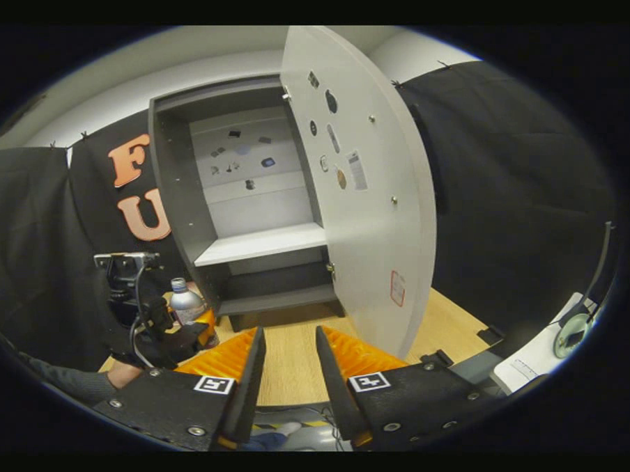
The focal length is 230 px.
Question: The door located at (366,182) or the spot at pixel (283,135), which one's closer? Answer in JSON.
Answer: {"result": "door located at (366,182)"}

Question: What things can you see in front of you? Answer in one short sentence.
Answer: I can see a grey cabinet with a white door, a plastic bottle, a wooden table, black curtains and orange letters on the wall.

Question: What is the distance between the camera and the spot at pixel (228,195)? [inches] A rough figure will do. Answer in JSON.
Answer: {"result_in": 33}

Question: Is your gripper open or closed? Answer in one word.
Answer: Open

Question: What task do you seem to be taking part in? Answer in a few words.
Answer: Putting a bottle in a cabinet

